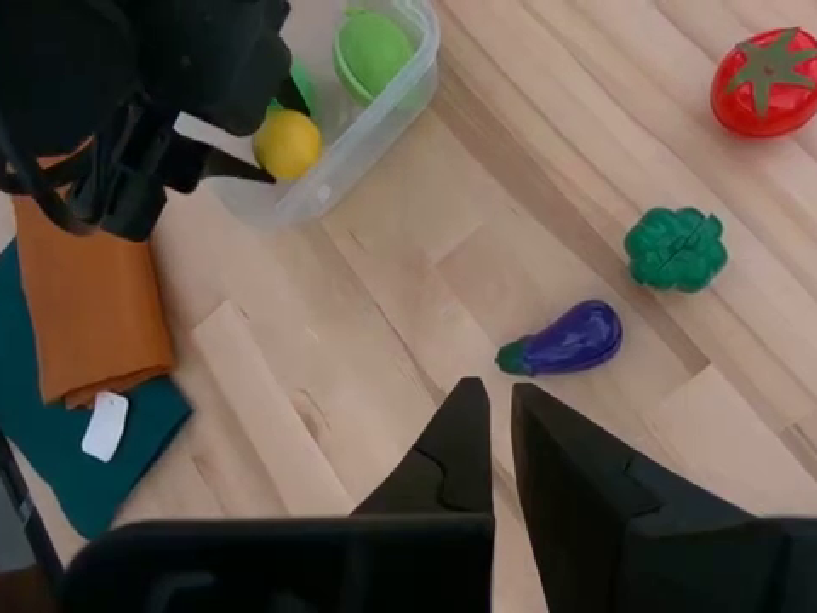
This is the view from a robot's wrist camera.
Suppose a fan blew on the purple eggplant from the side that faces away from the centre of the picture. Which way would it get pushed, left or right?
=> left
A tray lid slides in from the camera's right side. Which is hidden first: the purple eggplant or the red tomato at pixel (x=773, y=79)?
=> the red tomato
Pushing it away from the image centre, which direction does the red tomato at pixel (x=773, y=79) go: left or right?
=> right
